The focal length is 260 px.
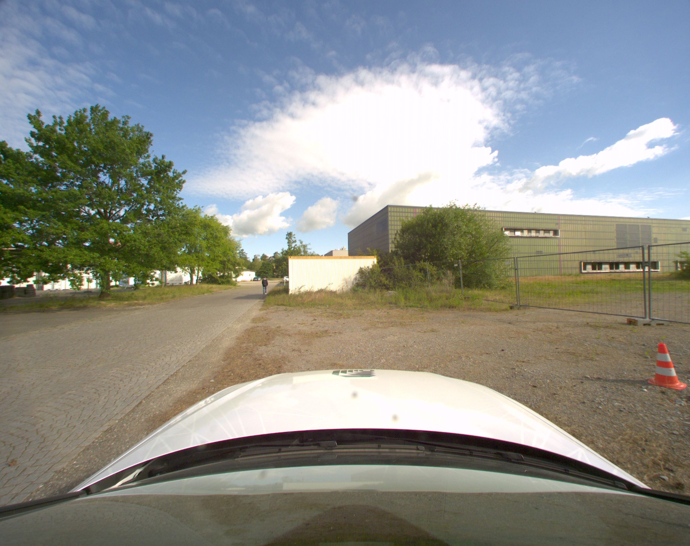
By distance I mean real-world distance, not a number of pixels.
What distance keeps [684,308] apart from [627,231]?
5138 centimetres

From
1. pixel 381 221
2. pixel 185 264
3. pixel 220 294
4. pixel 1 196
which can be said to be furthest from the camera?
pixel 381 221

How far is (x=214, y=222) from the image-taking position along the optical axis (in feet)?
110

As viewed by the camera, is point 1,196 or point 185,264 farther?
point 185,264

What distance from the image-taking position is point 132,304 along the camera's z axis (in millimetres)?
14962

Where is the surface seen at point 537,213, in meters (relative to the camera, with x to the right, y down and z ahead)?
(28.76, -8.69, 39.61)

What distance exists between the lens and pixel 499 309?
9506mm

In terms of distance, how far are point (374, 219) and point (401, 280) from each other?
76.7ft

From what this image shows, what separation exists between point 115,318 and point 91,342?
5368 millimetres

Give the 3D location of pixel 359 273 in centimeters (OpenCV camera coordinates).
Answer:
(68, 12, 1811)

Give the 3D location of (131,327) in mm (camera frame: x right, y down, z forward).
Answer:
(-6997, 1769, 8292)

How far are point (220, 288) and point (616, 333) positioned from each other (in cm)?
3568

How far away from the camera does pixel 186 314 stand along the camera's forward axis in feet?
35.3

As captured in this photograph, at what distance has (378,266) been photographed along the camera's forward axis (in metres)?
18.3

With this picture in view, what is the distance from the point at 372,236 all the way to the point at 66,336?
3624cm

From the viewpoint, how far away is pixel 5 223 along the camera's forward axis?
11.3 metres

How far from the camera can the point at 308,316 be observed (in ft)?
31.3

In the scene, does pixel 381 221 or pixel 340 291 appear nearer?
pixel 340 291

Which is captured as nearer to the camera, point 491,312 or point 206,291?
point 491,312

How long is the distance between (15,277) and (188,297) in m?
8.60

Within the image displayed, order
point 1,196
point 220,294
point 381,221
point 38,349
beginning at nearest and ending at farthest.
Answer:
point 38,349 → point 1,196 → point 220,294 → point 381,221

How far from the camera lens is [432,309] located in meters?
10.3

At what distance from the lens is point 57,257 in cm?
1202
